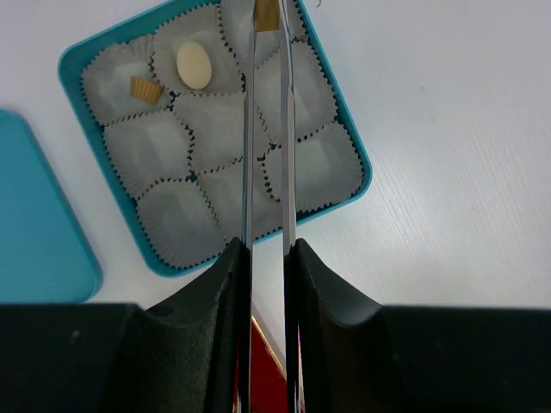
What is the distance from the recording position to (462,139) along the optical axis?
0.983 ft

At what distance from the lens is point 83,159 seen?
0.30 metres

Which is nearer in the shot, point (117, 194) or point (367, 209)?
point (117, 194)

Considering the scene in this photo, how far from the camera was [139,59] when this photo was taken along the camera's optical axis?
27.7 centimetres

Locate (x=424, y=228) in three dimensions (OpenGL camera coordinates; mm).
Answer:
(134, -18, -305)

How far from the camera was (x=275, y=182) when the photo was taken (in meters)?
0.28

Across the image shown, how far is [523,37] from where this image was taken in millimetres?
293

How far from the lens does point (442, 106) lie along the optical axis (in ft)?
0.98

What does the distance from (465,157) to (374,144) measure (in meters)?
0.08

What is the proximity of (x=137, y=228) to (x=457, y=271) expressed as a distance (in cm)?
28.3

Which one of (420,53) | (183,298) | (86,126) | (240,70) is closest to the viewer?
(183,298)

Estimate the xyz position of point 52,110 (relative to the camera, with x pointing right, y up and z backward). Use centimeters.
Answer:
(-19.8, 8.6, -29.5)

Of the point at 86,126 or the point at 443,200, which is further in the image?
the point at 443,200

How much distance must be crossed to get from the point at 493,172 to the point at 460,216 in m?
0.05

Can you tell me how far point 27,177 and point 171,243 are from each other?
14.4 cm

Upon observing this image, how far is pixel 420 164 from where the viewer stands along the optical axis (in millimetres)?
301

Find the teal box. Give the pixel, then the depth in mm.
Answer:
(327,203), 272 mm

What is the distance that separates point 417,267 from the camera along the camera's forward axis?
12.12 inches
